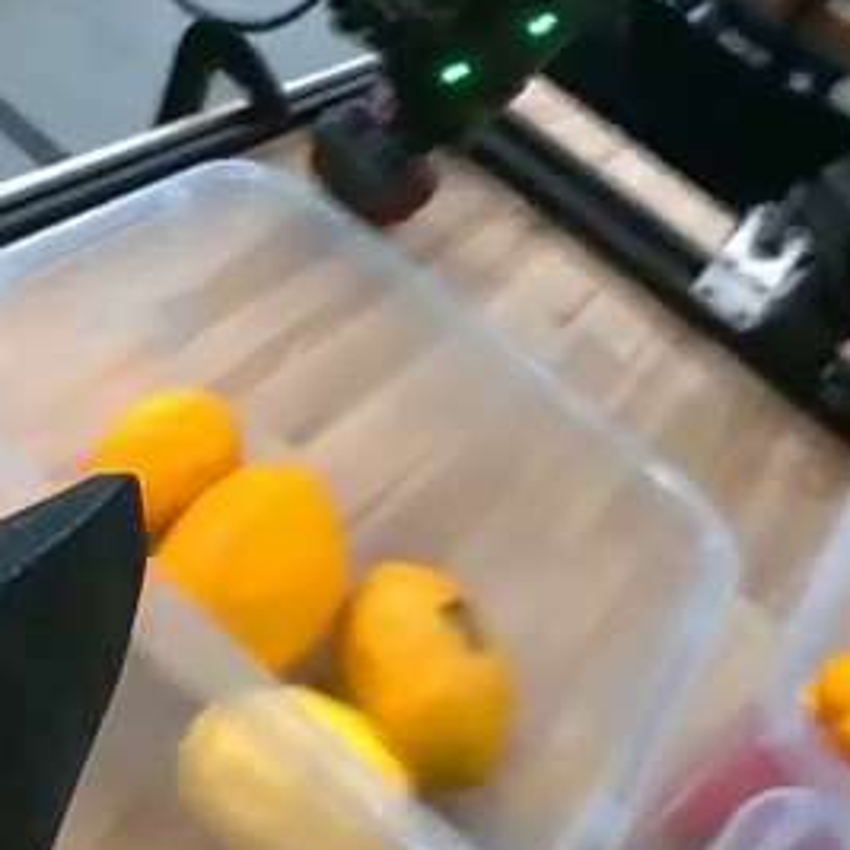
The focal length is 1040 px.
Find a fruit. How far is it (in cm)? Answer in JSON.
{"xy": [421, 657], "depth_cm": 39.1}
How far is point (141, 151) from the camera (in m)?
0.621
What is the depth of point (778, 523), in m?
0.639
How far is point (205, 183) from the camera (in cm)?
39.6
